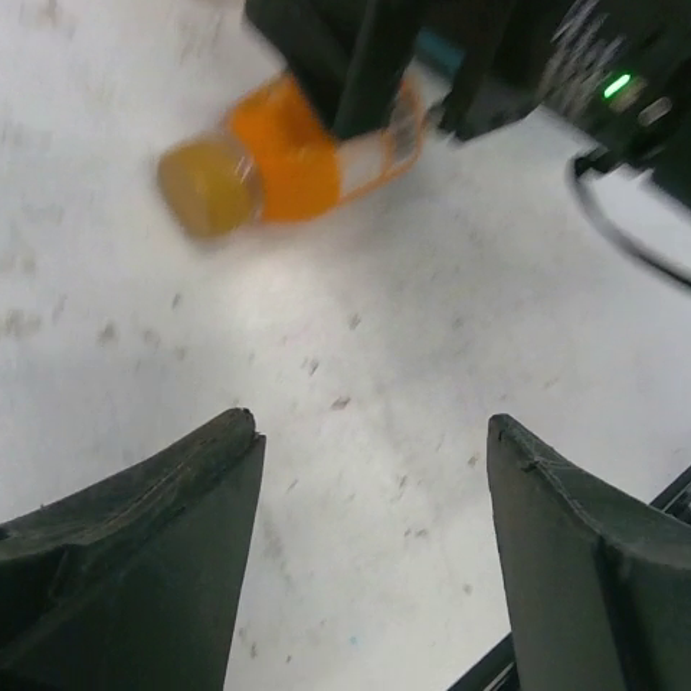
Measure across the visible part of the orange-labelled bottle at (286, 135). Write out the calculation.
Actual span ≈ 5.7 cm
Opposite edges: (263, 87), (323, 211)
Span in the image = √((323 - 263)² + (211 - 87)²) = 138 px
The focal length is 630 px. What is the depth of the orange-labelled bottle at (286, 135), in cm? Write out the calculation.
Distance from the camera = focal length · actual span / span in the image = 630 · 5.7 / 138 = 26.0 cm
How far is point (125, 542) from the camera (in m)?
0.08
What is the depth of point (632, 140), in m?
0.19
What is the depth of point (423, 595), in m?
0.32
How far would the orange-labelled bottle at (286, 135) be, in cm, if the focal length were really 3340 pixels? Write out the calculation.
Distance from the camera = focal length · actual span / span in the image = 3340 · 5.7 / 138 = 138.0 cm
